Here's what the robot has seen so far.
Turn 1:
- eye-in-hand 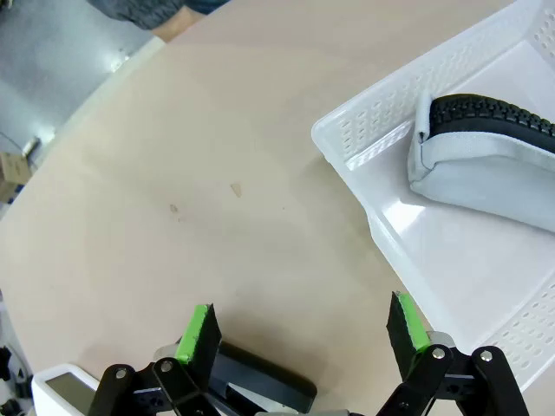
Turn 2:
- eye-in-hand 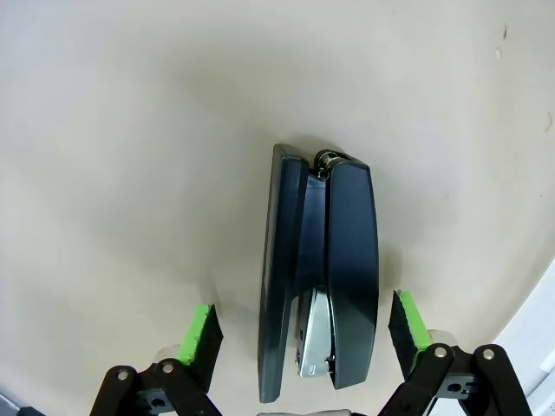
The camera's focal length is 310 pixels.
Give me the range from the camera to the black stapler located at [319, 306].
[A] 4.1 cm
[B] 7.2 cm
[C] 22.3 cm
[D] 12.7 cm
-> D
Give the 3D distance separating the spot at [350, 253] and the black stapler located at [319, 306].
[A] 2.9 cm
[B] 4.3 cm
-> A
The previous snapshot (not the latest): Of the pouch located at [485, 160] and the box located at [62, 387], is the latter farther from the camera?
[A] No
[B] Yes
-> B
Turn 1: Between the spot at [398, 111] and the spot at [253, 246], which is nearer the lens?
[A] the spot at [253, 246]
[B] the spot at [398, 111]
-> B
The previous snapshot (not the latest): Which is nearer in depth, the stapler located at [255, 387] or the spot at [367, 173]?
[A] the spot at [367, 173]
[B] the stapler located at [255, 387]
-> B
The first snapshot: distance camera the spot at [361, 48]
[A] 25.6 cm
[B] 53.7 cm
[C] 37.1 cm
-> A
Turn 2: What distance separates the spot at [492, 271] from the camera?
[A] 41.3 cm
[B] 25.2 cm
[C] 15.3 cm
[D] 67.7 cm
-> C
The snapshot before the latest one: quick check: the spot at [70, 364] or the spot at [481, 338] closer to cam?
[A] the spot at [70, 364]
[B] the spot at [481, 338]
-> B
